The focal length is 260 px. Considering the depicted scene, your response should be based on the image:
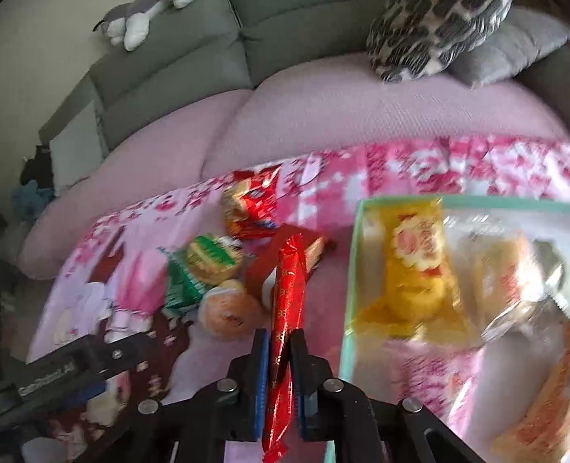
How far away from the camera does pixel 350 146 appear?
0.313 meters

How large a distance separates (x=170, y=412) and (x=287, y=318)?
0.070m

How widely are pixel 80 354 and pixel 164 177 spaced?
0.474 metres

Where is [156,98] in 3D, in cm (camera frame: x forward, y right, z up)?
(84.4, -50.4, 55.8)

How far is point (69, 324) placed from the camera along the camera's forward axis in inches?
10.23

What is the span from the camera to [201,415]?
0.056m

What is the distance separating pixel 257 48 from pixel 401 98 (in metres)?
0.631

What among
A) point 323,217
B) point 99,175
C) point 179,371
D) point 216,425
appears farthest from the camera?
point 99,175

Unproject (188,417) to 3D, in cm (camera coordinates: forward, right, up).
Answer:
(5.4, -2.7, -5.1)

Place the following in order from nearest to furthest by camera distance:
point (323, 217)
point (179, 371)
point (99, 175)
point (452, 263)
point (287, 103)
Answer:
1. point (452, 263)
2. point (179, 371)
3. point (323, 217)
4. point (287, 103)
5. point (99, 175)

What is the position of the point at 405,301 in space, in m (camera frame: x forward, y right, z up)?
(0.130, 0.069, -0.038)

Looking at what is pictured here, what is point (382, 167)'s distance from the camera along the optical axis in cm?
26.0

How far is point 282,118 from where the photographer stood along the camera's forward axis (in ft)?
1.356

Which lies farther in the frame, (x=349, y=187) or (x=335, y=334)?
(x=349, y=187)

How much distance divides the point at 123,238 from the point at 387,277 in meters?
0.374

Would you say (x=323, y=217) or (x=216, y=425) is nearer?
(x=216, y=425)

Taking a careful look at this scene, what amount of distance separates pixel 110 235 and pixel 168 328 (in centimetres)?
26.7

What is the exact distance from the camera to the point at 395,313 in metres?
0.134

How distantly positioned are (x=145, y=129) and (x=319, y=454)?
108.8cm

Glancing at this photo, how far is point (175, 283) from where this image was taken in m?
0.215

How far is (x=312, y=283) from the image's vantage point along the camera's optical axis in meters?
0.198

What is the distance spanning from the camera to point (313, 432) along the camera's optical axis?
0.058 meters

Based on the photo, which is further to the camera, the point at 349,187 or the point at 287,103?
the point at 287,103
